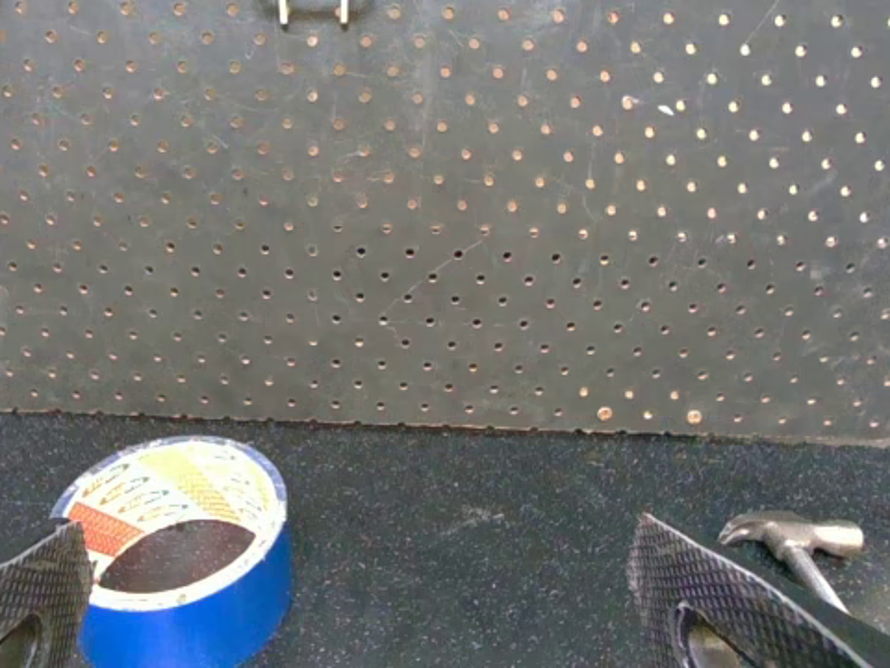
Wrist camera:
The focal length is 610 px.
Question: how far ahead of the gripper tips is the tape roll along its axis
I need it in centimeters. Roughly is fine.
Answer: About 14 centimeters along the axis.

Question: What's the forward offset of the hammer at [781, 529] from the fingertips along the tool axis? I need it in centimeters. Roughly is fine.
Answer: Around 13 centimeters to go.

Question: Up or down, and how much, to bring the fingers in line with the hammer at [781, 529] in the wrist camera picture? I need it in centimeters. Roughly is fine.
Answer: Shift 13 centimeters down to line up.

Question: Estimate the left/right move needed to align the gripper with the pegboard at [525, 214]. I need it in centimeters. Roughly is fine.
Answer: Best guess: 8 centimeters to the right.

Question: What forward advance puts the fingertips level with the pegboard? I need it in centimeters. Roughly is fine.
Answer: 24 centimeters from the fingertips.

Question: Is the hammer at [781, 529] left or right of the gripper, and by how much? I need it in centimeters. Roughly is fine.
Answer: Estimate: 19 centimeters to the right.

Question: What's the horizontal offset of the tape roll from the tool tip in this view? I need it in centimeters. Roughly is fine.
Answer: It comes to 9 centimeters to the left.

